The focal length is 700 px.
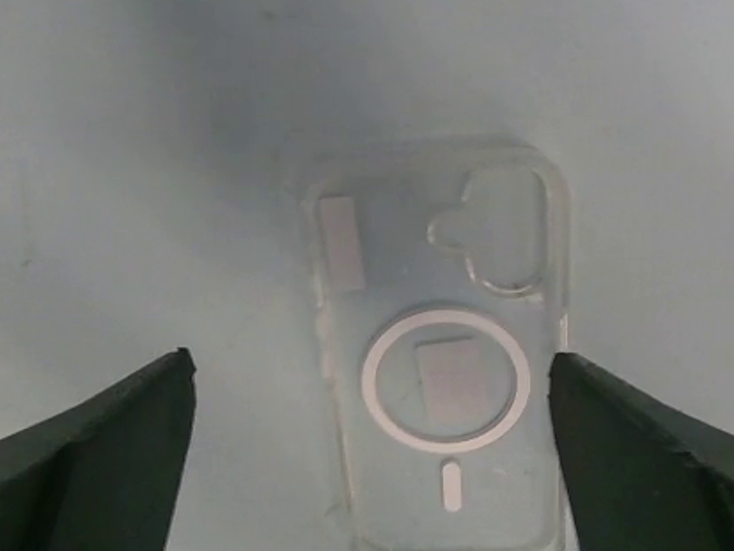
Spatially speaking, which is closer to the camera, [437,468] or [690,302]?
[690,302]

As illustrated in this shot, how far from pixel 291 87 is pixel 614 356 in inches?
5.04

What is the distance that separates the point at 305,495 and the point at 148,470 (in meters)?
0.132

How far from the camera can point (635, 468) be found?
0.101 m

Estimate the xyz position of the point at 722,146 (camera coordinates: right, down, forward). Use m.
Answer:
(0.099, -0.036, 0.191)

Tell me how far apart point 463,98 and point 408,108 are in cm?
1.5

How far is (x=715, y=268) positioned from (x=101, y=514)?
0.180 meters

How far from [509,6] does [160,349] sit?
149 millimetres

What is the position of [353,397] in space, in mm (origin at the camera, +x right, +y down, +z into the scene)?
(-4, 40, 229)

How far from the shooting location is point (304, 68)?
192 mm

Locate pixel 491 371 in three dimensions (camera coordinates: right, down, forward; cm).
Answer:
(4.0, 3.1, 22.1)

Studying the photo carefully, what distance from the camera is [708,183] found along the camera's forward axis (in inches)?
7.68

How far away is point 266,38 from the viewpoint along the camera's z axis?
189 mm

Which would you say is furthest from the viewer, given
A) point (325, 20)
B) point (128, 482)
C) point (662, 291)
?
point (662, 291)

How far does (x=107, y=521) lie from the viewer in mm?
104

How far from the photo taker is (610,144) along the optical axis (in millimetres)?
193

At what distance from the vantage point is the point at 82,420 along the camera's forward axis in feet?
0.343

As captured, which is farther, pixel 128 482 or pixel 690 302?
pixel 690 302

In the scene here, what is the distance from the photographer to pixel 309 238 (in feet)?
0.688

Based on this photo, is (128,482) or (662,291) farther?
(662,291)

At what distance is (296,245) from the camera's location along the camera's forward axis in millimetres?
211

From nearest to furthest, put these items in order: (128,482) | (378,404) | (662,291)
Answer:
(128,482) → (662,291) → (378,404)

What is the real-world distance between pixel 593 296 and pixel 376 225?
0.227 ft
